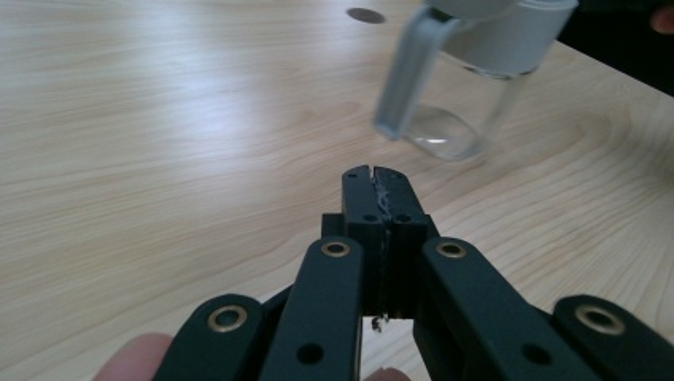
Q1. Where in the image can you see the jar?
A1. (464, 88)

